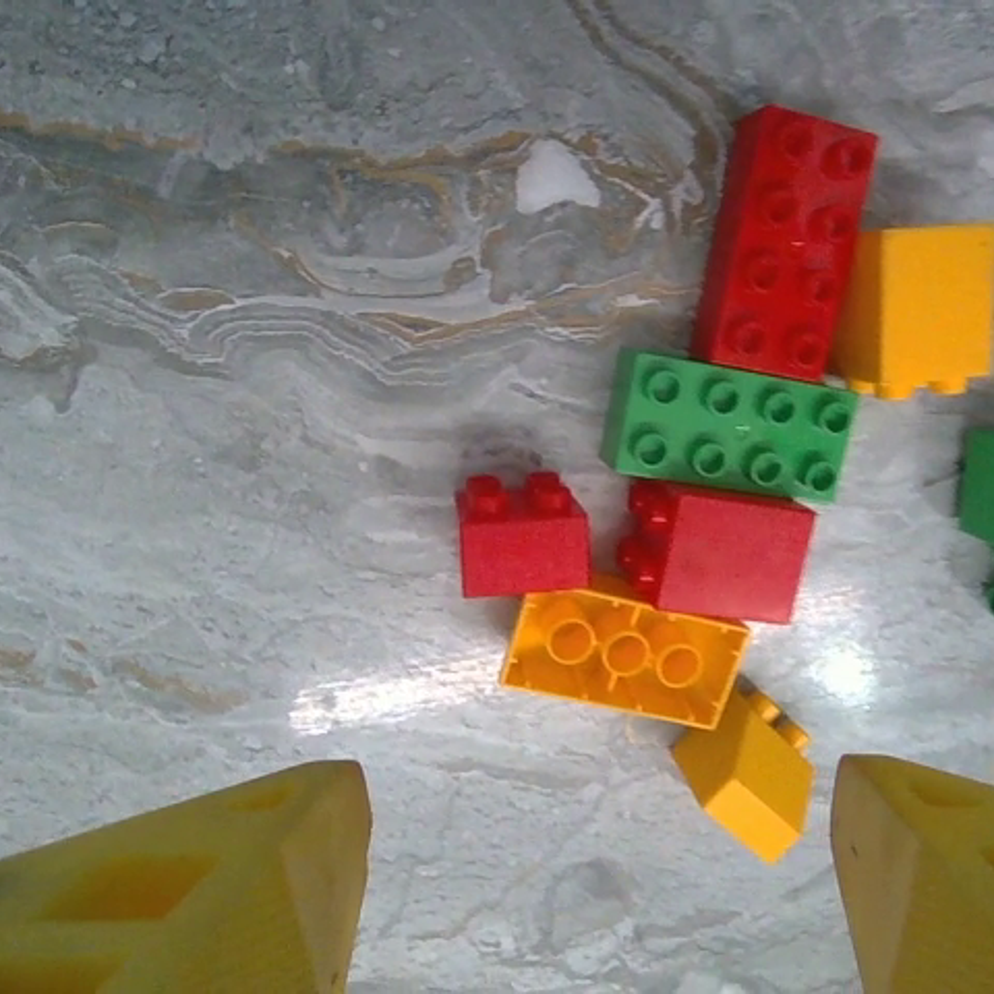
How do I get the small orange brick near (744, 771) to the location of the upturned orange brick near (624, 653)? Answer in camera directions: left/right, up/down, forward/back. Roughly is fine.
Answer:
left: 3 centimetres; up: 3 centimetres; back: 0 centimetres
If the long green brick near (729, 427) had to go to where the small orange brick near (744, 771) is, what would the move be in the camera's left/right, up/down and forward/back directions? Roughly is fine.
Answer:
right: 1 centimetre; down: 10 centimetres; forward: 2 centimetres
Does the small orange brick near (744, 771) exceed the width that fits between gripper fingers opened to 5 centimetres? Reply YES or NO.
Answer:
NO
Given a 4 centimetres finger opening, is the upturned orange brick near (624, 653) too wide? Reply YES or NO.
Answer:
NO
